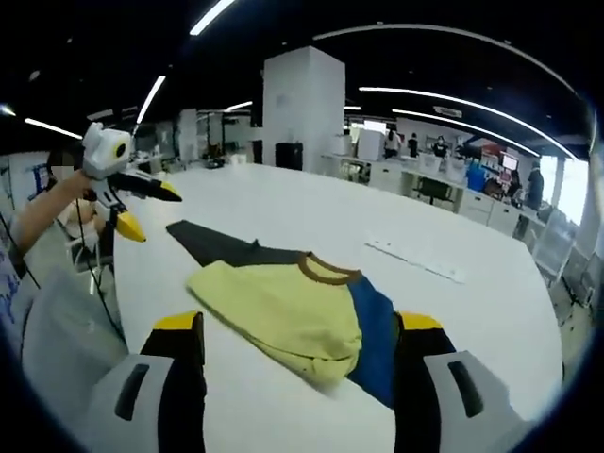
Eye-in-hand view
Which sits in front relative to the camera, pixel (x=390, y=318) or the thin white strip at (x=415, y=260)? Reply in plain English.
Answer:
Between pixel (x=390, y=318) and the thin white strip at (x=415, y=260), the one that comes first in depth is pixel (x=390, y=318).
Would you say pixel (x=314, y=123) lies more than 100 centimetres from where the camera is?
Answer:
yes
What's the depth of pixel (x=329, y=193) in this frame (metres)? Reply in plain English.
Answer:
Looking through the camera, pixel (x=329, y=193) is about 0.909 metres away.
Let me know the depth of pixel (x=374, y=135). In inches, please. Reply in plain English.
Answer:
From the lens, pixel (x=374, y=135) is about 84.5 inches away.
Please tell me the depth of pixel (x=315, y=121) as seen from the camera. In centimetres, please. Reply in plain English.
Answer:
Pixel (x=315, y=121) has a depth from the camera of 267.5 centimetres.
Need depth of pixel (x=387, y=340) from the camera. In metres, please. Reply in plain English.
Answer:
Pixel (x=387, y=340) sits 0.247 metres from the camera.
